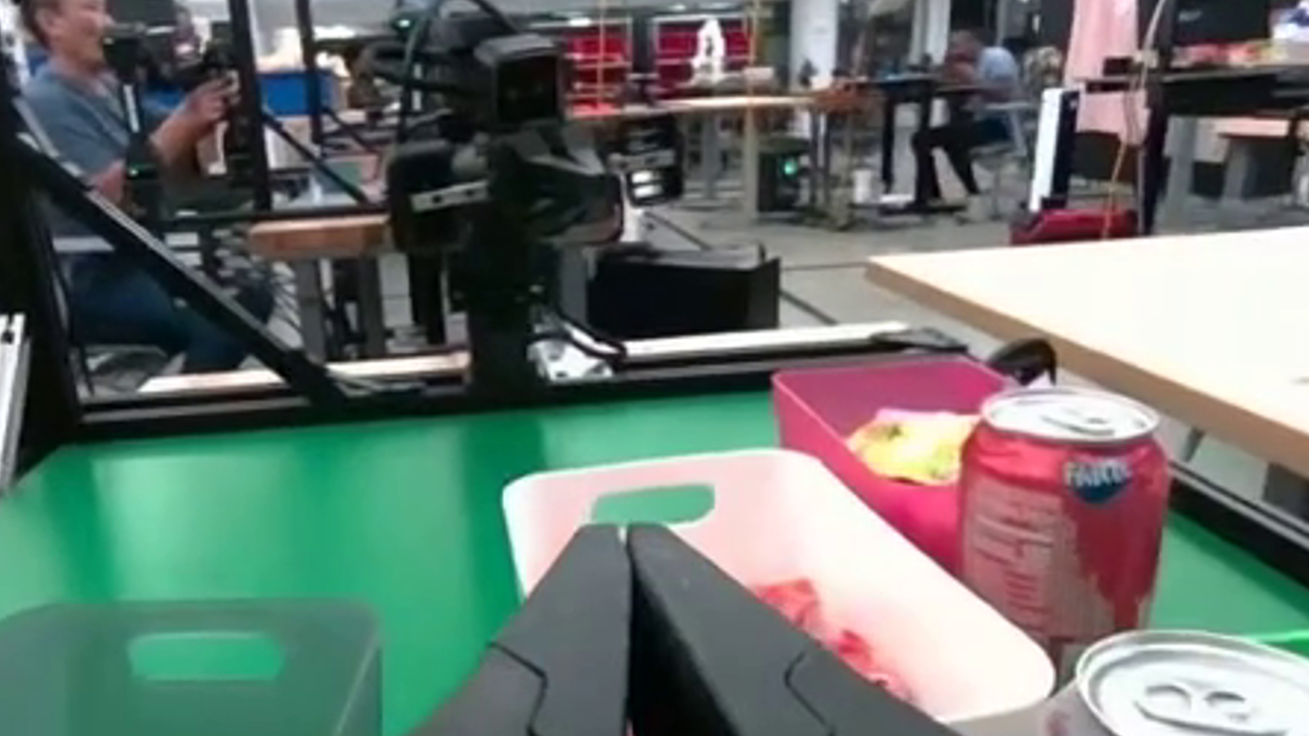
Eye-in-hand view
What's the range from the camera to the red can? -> About 12.2 inches
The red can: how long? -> About 3.8 inches
